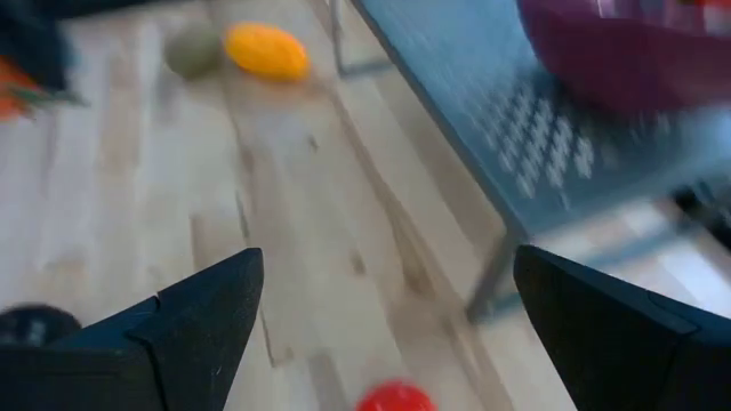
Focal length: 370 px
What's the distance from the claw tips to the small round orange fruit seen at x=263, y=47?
Roughly 37.4 centimeters.

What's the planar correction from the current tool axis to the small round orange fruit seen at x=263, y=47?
12.0 centimeters to the left / 7.3 centimeters up.

